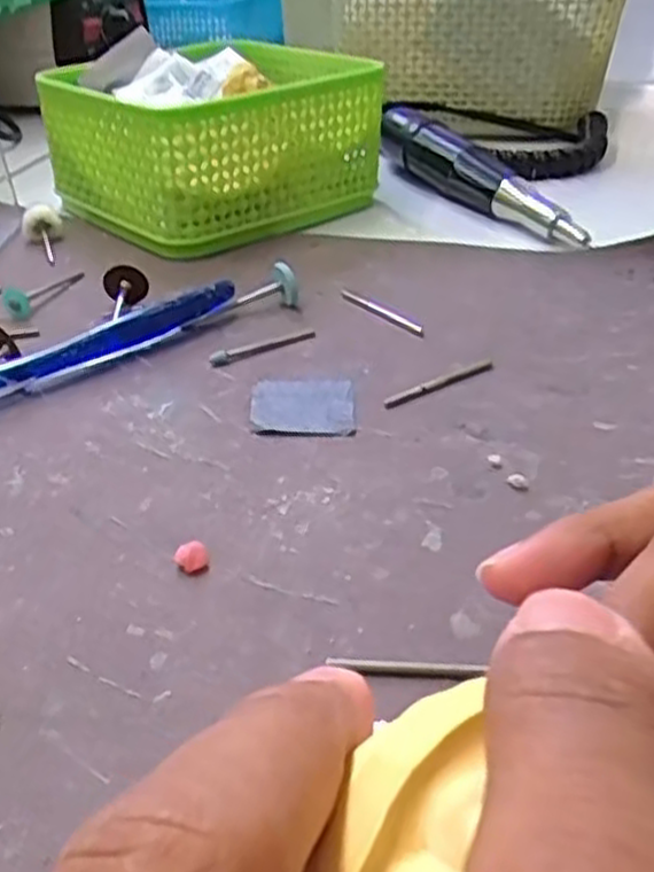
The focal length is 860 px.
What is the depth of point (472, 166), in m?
0.406
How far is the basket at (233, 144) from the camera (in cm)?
43.2
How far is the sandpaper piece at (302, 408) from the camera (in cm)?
26.9
